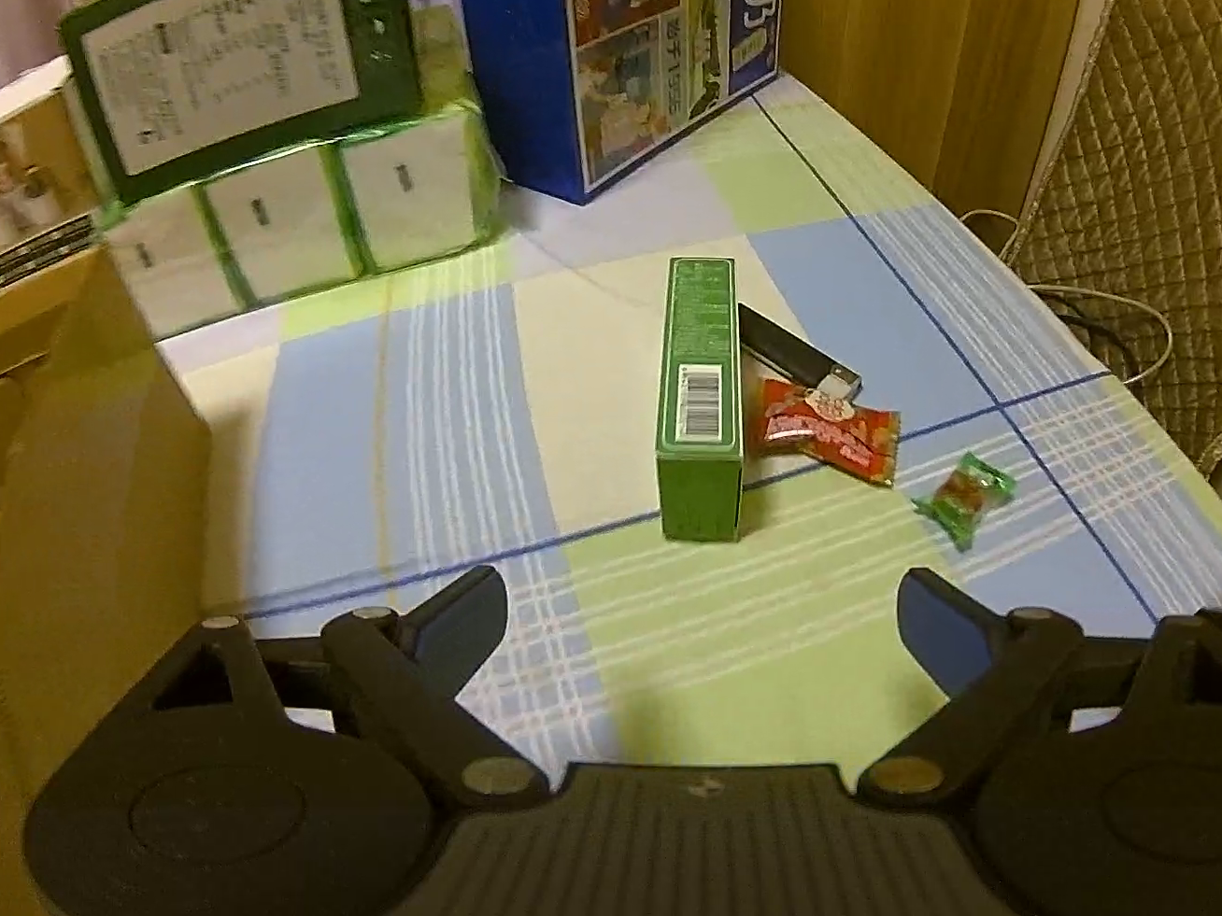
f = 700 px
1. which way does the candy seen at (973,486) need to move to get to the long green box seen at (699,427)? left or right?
Left
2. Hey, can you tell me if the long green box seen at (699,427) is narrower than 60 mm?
Yep
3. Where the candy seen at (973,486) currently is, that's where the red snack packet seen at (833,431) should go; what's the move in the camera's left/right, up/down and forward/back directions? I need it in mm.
Right 60 mm, then down 23 mm, then back 15 mm
